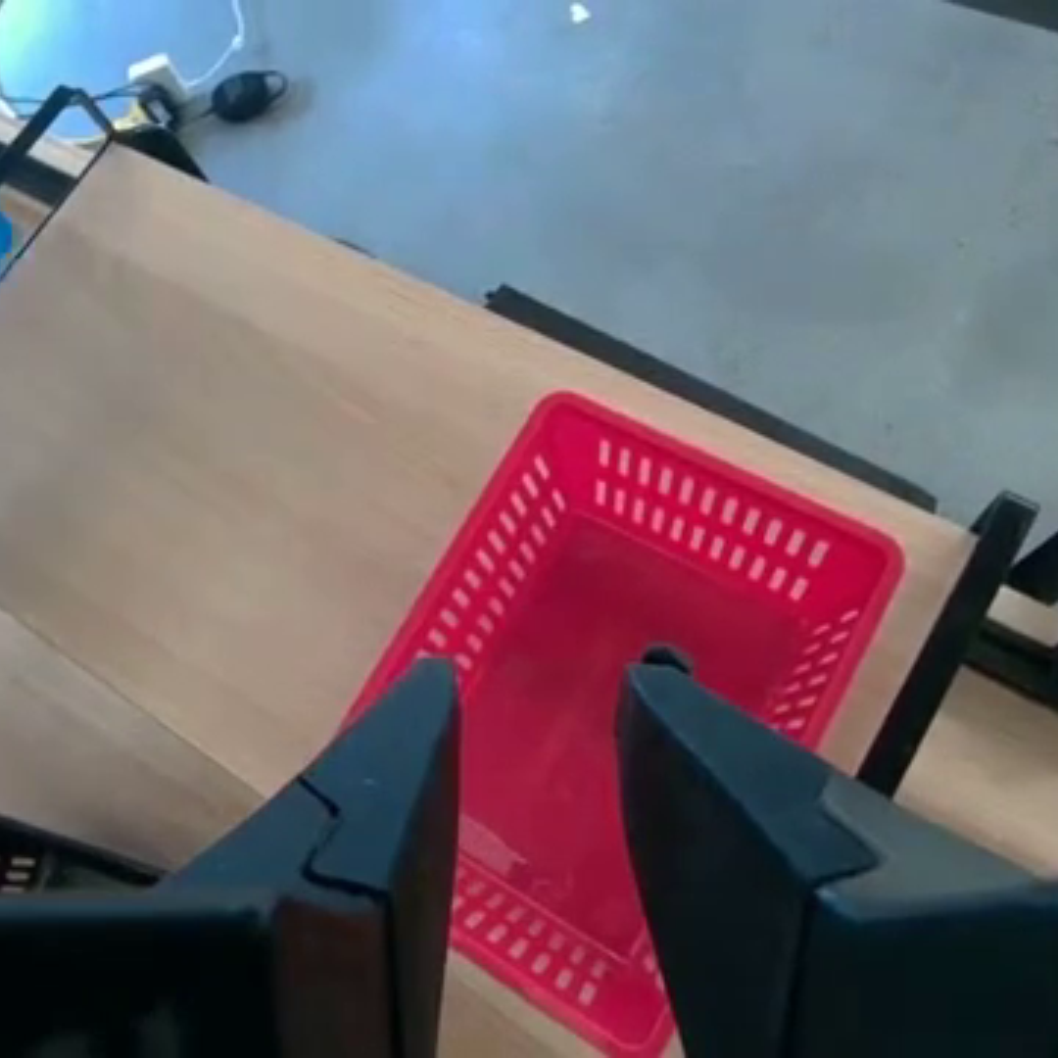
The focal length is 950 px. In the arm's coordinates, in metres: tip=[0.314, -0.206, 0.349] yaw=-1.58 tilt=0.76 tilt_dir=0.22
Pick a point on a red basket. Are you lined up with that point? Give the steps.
Red basket: pixel (559, 700)
Where the gripper would land if lowered vertically: (624, 831)
Error right in the picture: about -0.018 m
Error up in the picture: about 0.042 m
Picture right, in the arm's axes = (cos(yaw), sin(yaw)) = (cos(-1.58), sin(-1.58)) = (-0.009, -1.000)
Picture up, in the arm's axes = (-sin(yaw), cos(yaw)) = (1.000, -0.009)
Move = error right * picture right + error up * picture up = -0.018 * (-0.009, -1.000) + 0.042 * (1.000, -0.009) = (0.042, 0.018) m
New position = tip + move = (0.314, -0.206) + (0.042, 0.018) = (0.356, -0.188) m
Distance to move = sqrt(0.042^2 + 0.018^2) = 0.046 m
Lined up (within 0.02 m)? 0.046 >= 0.02, so no
